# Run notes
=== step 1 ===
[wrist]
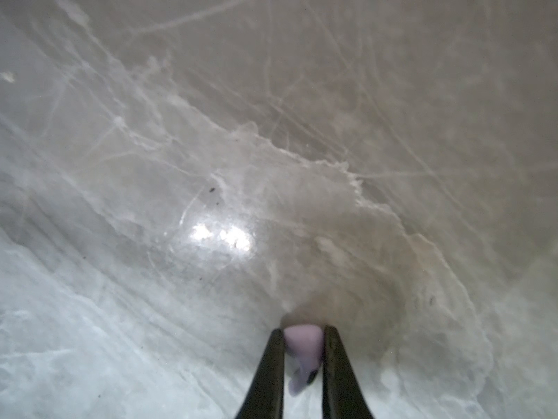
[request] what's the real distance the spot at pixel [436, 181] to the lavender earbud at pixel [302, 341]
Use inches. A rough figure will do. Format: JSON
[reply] {"answer_in": 3}
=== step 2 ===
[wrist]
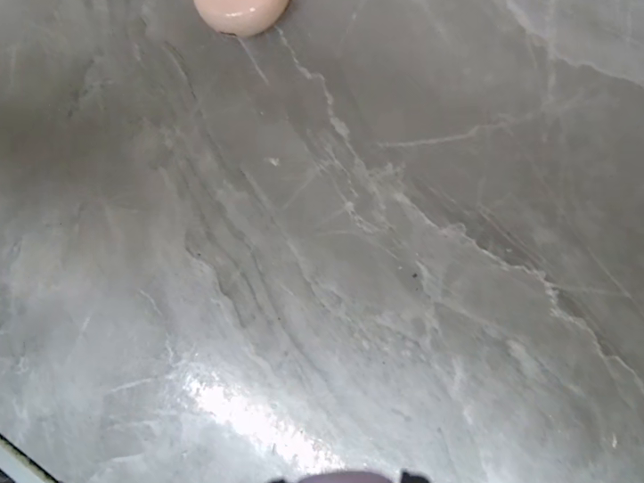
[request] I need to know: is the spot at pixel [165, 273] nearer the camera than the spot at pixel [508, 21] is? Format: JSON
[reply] {"answer": false}
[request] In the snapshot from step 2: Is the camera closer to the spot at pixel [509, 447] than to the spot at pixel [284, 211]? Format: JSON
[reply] {"answer": true}
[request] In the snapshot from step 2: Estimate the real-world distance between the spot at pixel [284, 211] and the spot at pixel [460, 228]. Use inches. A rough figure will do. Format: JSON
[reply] {"answer_in": 3}
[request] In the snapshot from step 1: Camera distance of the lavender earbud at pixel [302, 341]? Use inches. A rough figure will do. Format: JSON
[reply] {"answer_in": 4}
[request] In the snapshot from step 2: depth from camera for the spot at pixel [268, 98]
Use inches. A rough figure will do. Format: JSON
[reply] {"answer_in": 11}
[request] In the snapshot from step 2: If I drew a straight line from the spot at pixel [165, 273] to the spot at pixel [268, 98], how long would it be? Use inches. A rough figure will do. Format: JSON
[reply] {"answer_in": 4}
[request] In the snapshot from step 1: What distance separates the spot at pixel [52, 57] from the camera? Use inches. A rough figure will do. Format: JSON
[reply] {"answer_in": 3}
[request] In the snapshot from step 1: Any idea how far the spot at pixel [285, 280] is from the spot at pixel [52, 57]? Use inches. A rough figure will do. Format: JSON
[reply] {"answer_in": 4}
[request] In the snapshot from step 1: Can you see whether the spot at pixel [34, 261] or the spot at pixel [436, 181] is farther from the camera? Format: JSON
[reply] {"answer": "spot at pixel [34, 261]"}
